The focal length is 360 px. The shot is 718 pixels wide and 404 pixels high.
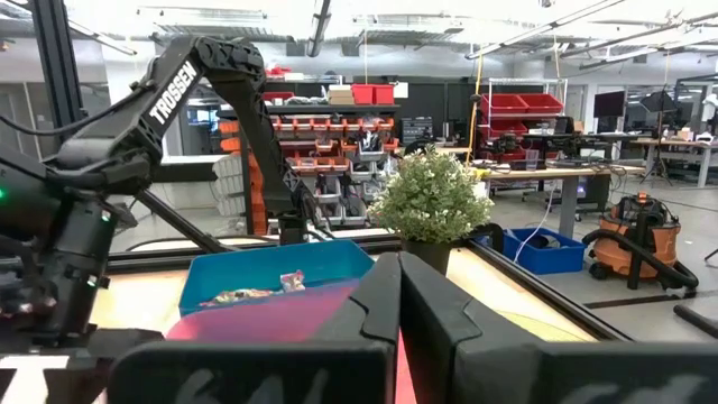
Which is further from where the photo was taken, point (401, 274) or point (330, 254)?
point (330, 254)

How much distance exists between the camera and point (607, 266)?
296.2cm

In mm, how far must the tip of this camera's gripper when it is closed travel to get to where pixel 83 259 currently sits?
316

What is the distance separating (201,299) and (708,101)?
6.944 metres

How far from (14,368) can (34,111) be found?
18.616 feet

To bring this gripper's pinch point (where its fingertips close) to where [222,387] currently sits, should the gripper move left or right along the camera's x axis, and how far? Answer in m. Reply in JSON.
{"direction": "left", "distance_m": 0.024}

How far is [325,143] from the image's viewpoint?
2.796 m

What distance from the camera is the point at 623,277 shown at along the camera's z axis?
2945mm

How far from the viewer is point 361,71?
5240 millimetres

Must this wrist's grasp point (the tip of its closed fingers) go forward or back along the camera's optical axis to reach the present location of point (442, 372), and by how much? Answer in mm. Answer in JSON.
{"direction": "back", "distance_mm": 45}

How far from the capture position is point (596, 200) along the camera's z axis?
12.178 feet

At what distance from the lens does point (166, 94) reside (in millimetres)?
414

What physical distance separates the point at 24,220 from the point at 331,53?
5.346 meters

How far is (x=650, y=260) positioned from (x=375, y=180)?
2.114m

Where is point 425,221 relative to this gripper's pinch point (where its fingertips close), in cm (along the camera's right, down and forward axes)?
(8.7, 0.9, 43.9)

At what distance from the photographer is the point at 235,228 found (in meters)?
3.304

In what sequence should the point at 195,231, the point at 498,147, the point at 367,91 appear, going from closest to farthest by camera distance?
the point at 195,231 < the point at 367,91 < the point at 498,147

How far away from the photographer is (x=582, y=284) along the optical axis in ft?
9.334

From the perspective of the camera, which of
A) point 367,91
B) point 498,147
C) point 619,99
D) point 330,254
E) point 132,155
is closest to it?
point 132,155

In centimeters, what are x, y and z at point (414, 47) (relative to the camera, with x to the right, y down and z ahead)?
(77.8, -226.5, 524.0)

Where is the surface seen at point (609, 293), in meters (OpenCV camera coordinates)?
(1.868, 0.678, 2.683)

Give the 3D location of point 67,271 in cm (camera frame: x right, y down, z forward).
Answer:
(-24.0, 5.5, 29.1)

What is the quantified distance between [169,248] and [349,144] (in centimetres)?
211.6

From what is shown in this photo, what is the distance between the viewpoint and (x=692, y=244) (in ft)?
11.546

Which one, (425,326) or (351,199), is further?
(351,199)

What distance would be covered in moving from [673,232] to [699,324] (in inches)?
28.75

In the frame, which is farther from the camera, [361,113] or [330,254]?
[361,113]
